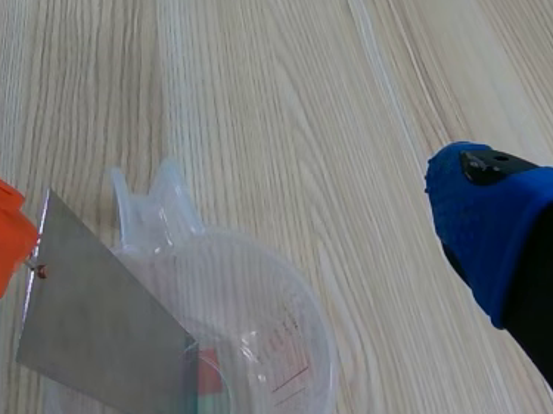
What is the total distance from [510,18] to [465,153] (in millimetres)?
382

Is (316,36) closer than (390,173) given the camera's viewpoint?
No

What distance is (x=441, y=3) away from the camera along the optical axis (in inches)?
16.75

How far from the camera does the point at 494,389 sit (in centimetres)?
29.0

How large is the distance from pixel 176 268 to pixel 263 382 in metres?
0.08

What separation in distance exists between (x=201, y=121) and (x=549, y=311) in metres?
0.27

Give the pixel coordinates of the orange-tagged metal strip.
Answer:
(98, 329)

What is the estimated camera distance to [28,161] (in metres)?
0.30

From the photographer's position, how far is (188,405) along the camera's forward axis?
0.25 m

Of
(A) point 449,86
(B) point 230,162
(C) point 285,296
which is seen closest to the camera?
(C) point 285,296

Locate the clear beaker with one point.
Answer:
(267, 394)

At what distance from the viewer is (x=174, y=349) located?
24.0cm

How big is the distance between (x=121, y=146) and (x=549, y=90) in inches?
11.41

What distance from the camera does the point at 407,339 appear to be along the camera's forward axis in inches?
11.61

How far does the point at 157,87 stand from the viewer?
1.124ft

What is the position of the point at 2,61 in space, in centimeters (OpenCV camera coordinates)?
(-16.5, -8.7, 33.2)

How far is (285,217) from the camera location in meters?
0.32

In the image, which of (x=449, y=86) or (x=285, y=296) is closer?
(x=285, y=296)

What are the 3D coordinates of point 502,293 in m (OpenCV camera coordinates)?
(0.037, 0.014, 0.099)
